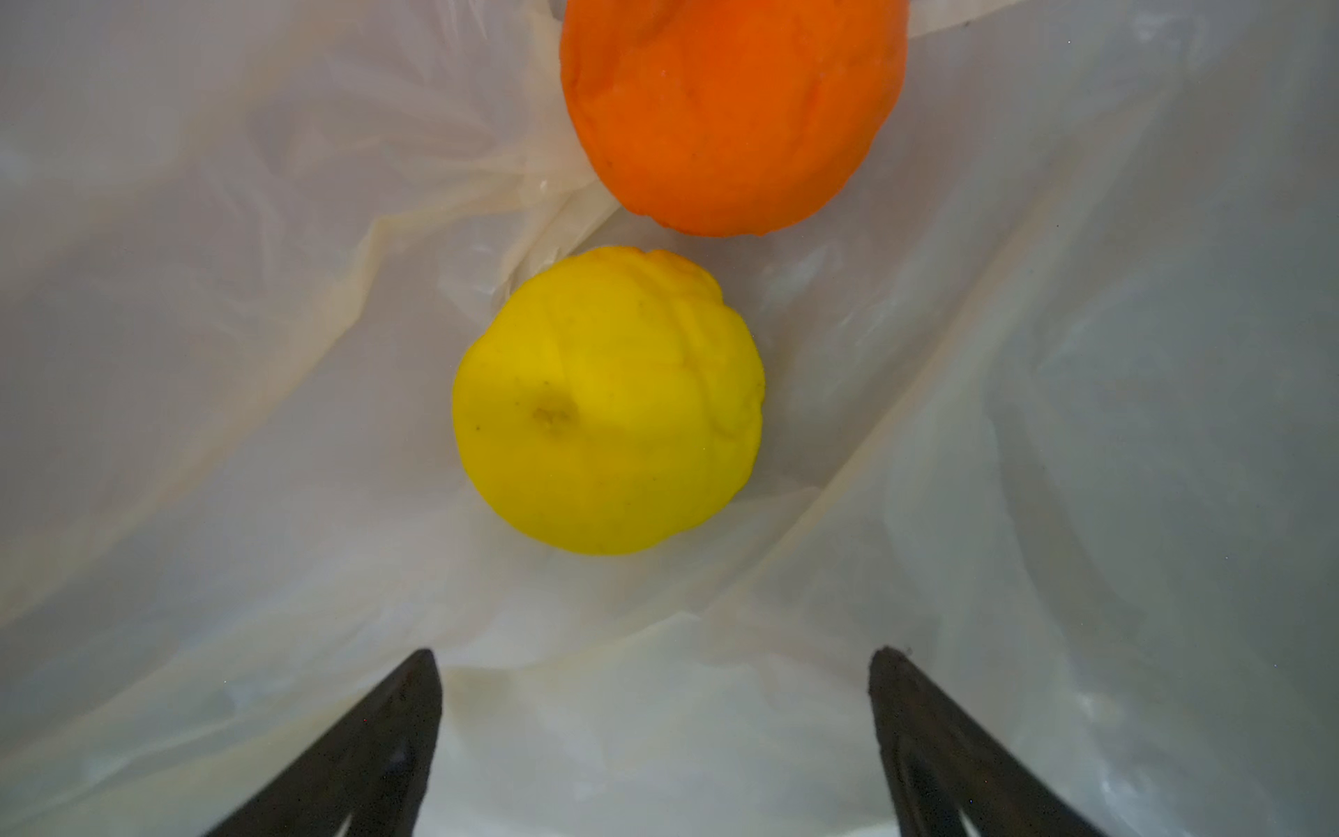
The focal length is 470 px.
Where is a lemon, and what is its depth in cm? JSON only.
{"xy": [609, 400], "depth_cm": 8.9}
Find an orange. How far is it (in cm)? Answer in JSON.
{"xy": [731, 109], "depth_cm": 8.3}
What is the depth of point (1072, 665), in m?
0.11
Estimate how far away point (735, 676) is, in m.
0.14
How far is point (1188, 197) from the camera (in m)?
0.10
